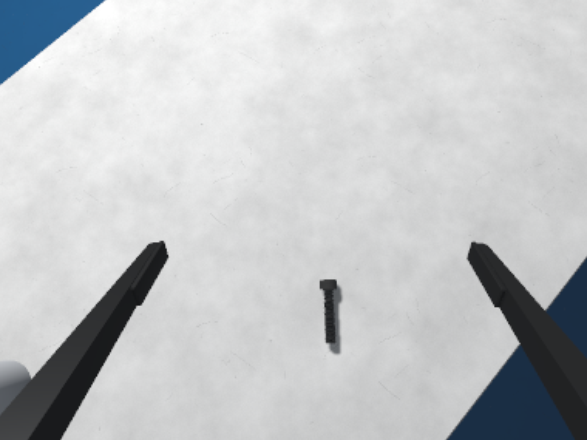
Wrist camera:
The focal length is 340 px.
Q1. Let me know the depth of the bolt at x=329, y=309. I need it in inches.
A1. 12.1

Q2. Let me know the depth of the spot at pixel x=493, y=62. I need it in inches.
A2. 13.5

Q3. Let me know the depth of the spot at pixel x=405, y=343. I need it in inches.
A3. 12.1

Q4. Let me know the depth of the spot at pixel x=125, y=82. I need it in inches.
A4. 14.9

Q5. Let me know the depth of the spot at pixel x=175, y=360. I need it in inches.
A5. 12.8

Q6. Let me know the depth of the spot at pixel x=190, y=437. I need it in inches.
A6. 12.3

